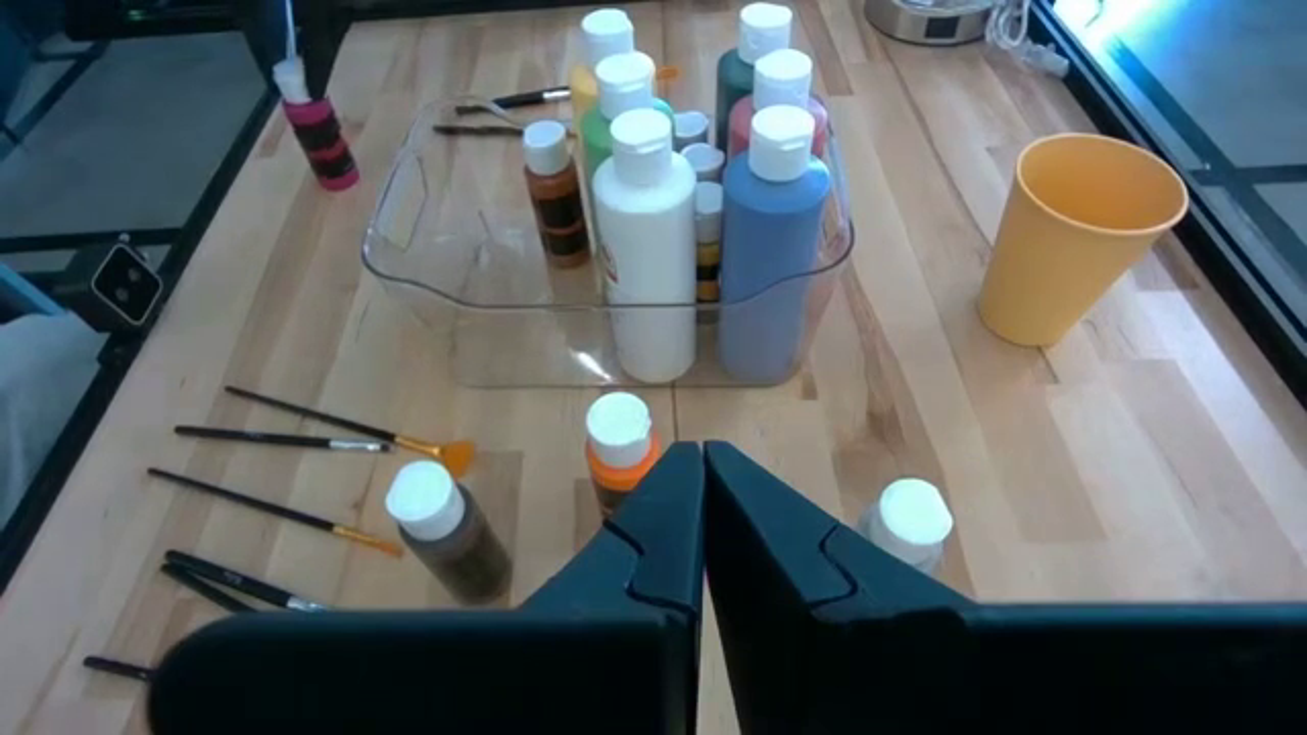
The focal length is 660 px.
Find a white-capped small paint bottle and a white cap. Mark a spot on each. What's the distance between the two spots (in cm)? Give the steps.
White-capped small paint bottle: at (905, 523), depth ~ 24.4 cm
White cap: at (423, 499), depth ~ 26.1 cm
Gap in the image plane ~ 18.5 cm
Depth gap = 26.1 - 24.4 = 1.7 cm
Total distance = sqrt(gap in the image plane**2 + depth gap**2) = sqrt(18.5**2 + 1.7**2) = 18.6 cm
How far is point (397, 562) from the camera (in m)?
0.349
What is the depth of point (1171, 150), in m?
0.489
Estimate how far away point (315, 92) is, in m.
0.484
